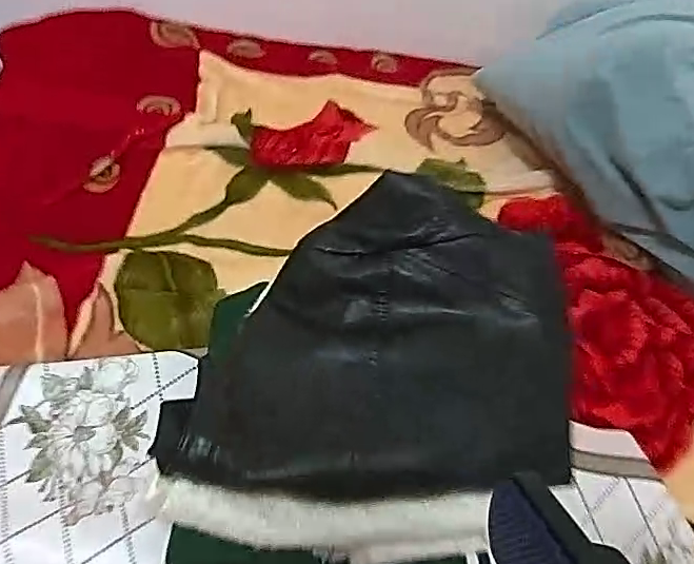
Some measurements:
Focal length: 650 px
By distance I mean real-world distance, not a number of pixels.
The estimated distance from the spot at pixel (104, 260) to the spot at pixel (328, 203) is 0.340 m.
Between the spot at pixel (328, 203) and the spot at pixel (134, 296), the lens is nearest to the spot at pixel (134, 296).
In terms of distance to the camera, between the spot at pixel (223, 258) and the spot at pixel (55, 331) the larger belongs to the spot at pixel (223, 258).
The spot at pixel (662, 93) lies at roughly 0.846 m from the camera.
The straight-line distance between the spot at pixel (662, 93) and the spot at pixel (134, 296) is 0.808 m.
